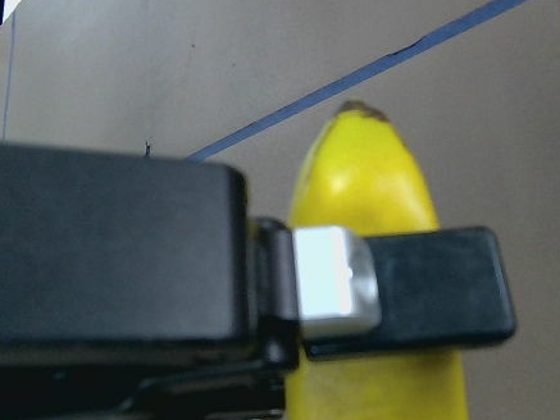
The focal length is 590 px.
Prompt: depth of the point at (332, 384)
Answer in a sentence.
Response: The estimated depth of the point at (332, 384) from the camera is 10.8 centimetres.

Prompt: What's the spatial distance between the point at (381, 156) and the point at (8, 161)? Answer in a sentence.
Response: The vector from the point at (381, 156) to the point at (8, 161) has a length of 6.8 centimetres.

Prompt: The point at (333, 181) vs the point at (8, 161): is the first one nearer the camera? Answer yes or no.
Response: No.

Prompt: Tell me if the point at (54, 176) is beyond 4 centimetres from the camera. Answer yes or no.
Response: Yes.

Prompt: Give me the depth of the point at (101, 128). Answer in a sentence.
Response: The point at (101, 128) appears at a camera distance of 65.8 centimetres.

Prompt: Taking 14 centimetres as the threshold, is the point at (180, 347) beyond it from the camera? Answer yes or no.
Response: No.

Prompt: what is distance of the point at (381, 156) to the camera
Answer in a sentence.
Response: By my estimate, the point at (381, 156) is 11.9 centimetres from the camera.

